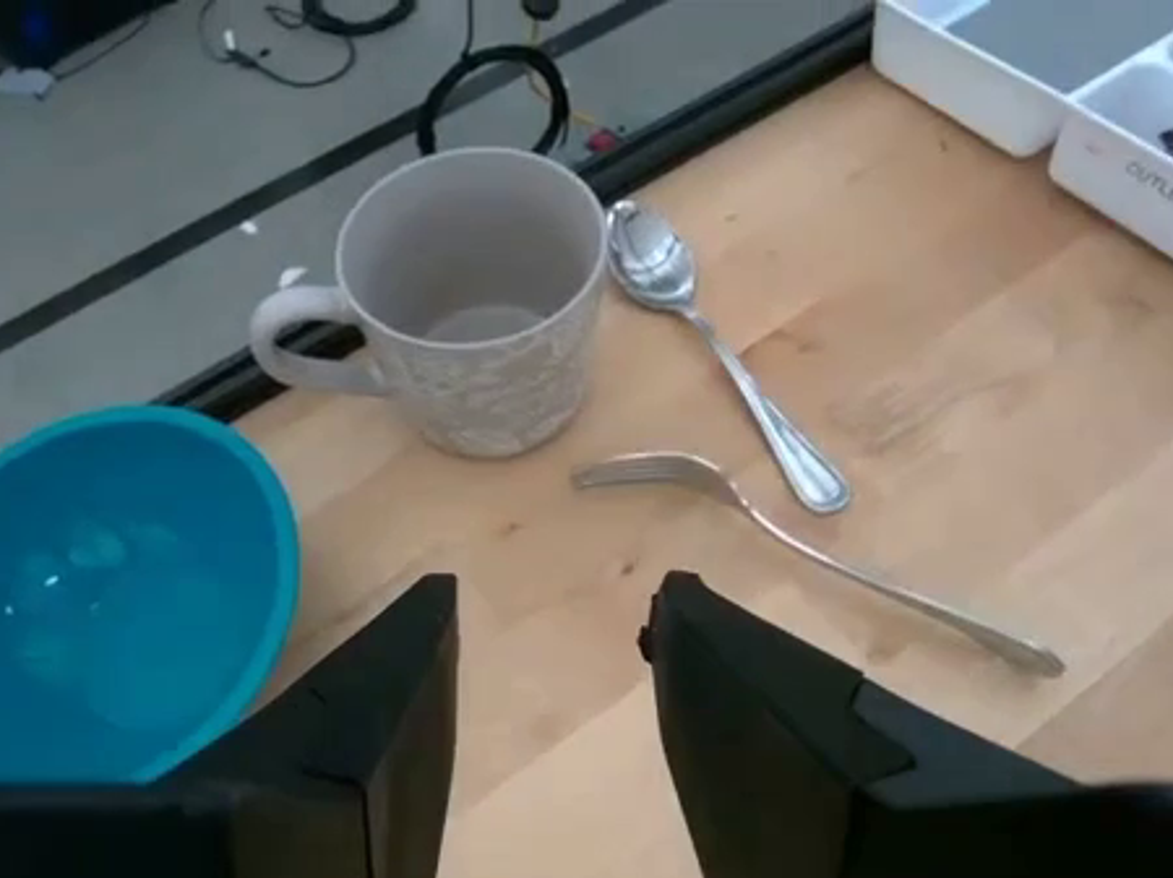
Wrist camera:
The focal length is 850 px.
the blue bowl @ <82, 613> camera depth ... 342 millimeters
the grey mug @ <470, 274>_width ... 105 millimeters
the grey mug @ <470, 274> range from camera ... 380 millimeters
